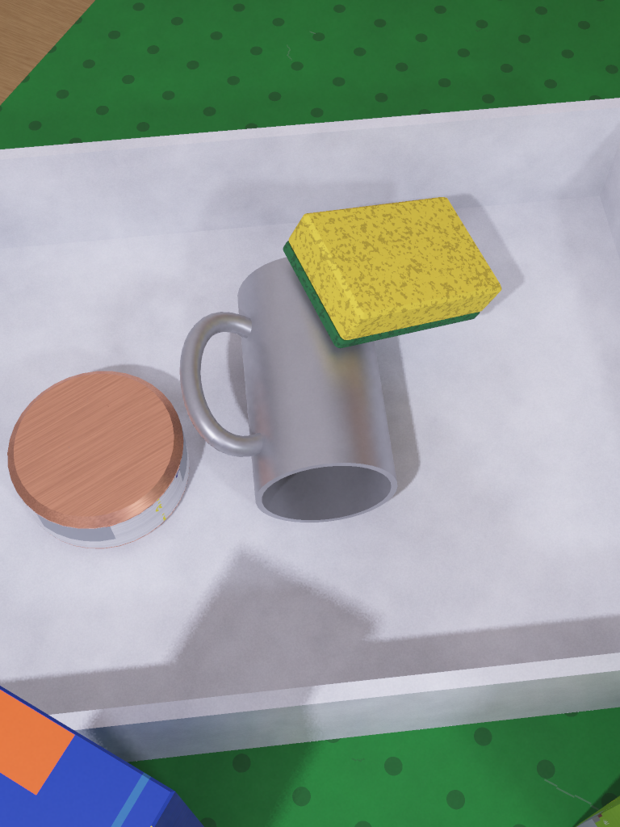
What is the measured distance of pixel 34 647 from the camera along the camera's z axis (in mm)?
479

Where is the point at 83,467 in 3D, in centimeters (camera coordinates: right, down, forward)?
(-10.8, 2.6, 48.4)

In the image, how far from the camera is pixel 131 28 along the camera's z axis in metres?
0.68

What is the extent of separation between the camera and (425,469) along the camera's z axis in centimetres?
52.2

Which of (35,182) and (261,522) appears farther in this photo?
(35,182)

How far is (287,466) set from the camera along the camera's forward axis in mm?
454

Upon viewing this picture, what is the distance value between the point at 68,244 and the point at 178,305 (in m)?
0.08

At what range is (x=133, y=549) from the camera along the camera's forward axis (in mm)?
502

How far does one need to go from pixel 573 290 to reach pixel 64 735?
401mm

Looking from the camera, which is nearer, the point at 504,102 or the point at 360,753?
the point at 360,753

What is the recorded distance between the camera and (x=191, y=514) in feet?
1.67

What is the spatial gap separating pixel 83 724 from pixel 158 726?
0.03m

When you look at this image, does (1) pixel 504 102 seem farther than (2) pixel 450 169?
Yes

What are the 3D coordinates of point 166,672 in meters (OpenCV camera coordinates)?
(-0.066, 0.120, 0.473)

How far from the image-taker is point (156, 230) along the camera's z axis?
59.0cm

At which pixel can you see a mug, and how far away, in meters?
(297, 405), 0.465 meters

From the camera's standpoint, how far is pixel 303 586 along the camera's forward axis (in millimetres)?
492

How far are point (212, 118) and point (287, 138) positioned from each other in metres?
0.12
